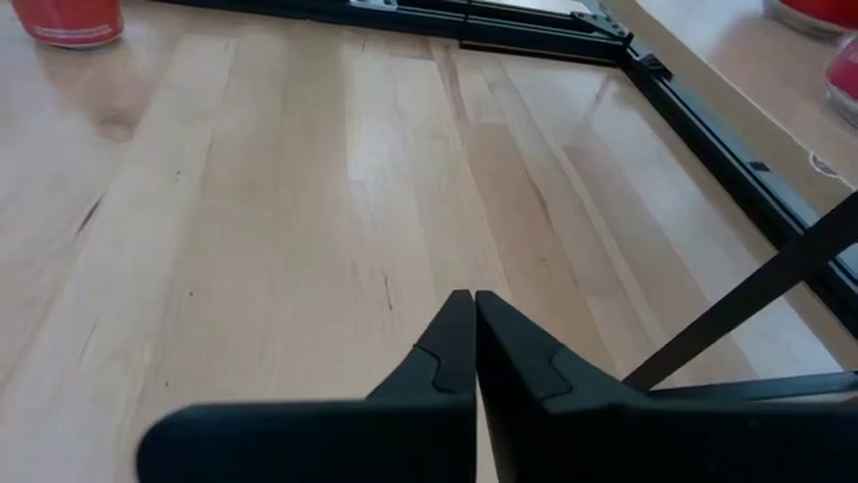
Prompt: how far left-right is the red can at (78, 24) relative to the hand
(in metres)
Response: 0.272 metres to the left

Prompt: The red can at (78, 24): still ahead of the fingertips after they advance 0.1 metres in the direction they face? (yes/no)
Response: Yes

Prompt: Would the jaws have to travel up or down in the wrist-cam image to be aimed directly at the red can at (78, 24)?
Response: Up

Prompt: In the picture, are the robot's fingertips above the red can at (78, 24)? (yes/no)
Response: No

